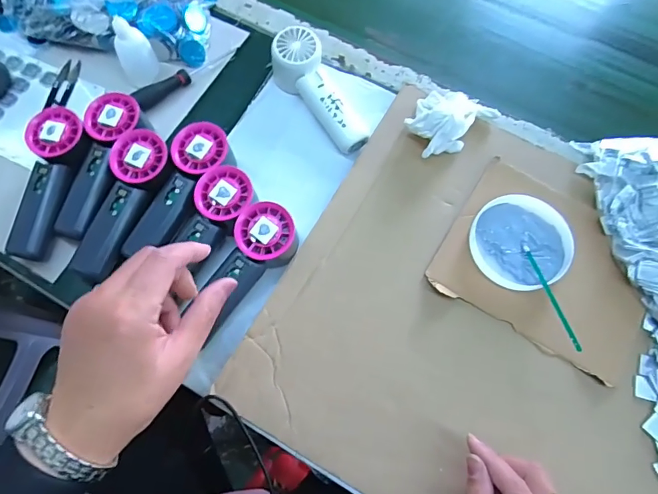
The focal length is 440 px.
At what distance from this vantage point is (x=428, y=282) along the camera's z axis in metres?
0.448

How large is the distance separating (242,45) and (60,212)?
29.9 cm

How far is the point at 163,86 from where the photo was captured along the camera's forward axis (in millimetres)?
521

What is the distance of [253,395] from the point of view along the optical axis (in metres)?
0.402

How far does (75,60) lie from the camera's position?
54.8cm

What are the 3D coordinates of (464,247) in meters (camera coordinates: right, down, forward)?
(0.143, 0.000, 0.458)

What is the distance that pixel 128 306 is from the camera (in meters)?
0.268

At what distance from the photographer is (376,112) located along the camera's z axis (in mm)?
521

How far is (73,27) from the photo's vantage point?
1.746 ft

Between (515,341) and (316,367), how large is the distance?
0.196 metres

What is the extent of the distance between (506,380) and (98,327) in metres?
0.353

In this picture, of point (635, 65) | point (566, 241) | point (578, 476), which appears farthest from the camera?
point (635, 65)

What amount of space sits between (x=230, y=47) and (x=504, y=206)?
38.8 centimetres

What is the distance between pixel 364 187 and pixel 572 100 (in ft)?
1.146

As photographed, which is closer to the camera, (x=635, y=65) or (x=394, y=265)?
(x=394, y=265)

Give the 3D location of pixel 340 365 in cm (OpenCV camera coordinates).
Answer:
(1.2, 11.7, 43.1)

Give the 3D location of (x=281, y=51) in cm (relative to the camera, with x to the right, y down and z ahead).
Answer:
(-5.4, -22.0, 49.1)

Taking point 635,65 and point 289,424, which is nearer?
point 289,424

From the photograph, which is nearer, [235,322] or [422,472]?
[422,472]

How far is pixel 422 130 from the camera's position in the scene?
47.3 centimetres

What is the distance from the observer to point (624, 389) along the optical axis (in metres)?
0.408

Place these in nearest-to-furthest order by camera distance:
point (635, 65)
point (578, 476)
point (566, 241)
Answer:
point (578, 476)
point (566, 241)
point (635, 65)

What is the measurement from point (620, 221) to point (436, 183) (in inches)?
7.65
